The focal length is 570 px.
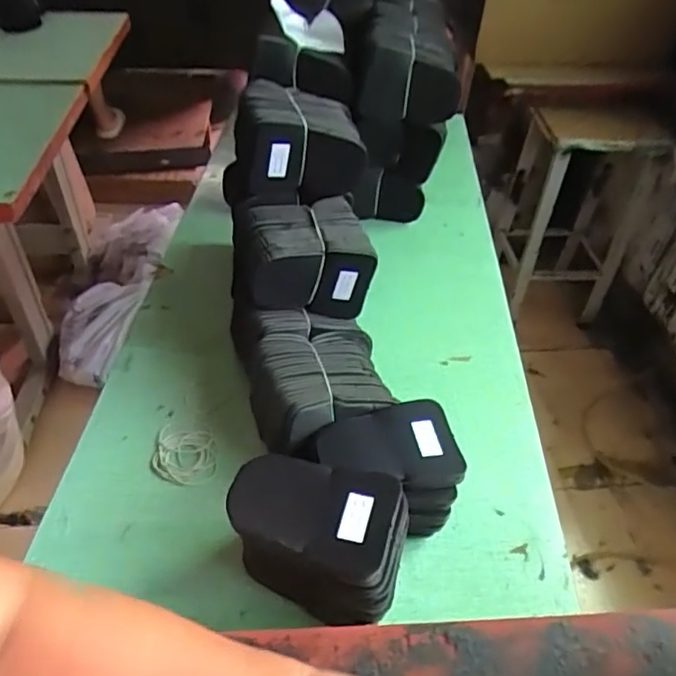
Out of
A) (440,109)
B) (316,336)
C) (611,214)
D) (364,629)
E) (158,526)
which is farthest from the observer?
(611,214)

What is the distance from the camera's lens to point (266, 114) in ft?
2.094

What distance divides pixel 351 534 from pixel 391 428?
0.462ft

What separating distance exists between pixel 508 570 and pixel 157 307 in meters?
0.546

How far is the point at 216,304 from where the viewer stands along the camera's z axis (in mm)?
793

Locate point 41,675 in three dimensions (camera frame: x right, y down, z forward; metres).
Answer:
(-0.165, 0.188, 0.319)

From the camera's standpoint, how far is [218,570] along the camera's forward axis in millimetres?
543

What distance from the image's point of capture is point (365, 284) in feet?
2.167

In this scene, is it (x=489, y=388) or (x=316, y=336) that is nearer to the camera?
(x=316, y=336)

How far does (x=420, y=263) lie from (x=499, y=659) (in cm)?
59.1

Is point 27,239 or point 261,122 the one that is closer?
point 261,122

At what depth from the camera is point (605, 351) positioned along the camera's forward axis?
1.762 metres

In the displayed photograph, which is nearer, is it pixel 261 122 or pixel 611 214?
pixel 261 122

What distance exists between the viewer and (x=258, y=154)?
0.651 m

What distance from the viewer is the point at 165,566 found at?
0.544 metres

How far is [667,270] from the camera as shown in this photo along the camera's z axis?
1621 mm

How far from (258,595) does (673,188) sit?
163.4cm

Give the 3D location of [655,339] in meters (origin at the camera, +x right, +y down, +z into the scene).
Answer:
(0.917, 0.003, 1.657)

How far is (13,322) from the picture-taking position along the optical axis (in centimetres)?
153.1

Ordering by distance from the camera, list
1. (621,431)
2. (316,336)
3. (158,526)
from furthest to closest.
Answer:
(621,431), (316,336), (158,526)

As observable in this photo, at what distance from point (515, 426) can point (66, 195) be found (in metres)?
1.545

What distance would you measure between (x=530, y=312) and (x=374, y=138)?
1.145 metres

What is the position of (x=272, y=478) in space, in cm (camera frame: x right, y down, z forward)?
(-5.7, 12.1, 49.5)
